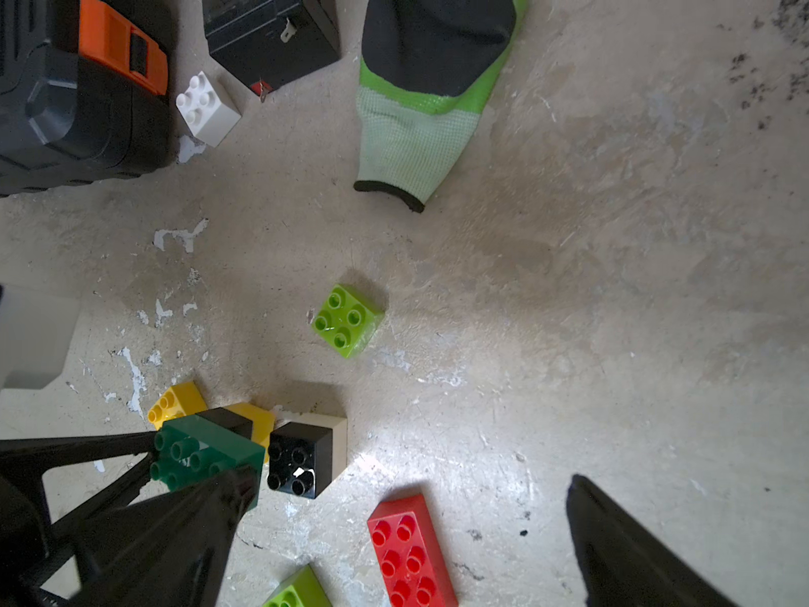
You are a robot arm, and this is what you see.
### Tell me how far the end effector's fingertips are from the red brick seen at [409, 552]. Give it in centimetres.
Around 12.8 cm to the red brick seen at [409, 552].

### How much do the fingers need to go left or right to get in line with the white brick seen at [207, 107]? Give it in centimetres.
For the white brick seen at [207, 107]: 13.7 cm left.

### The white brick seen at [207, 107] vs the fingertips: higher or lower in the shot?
The white brick seen at [207, 107] is higher in the shot.

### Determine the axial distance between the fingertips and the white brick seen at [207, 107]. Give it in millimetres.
Estimated 213 mm.

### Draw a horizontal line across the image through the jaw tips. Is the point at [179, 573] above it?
No.

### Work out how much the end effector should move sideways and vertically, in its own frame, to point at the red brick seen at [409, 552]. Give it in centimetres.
To line the gripper up with the red brick seen at [409, 552] in its own frame, it should move 0.8 cm right and 11.7 cm down.

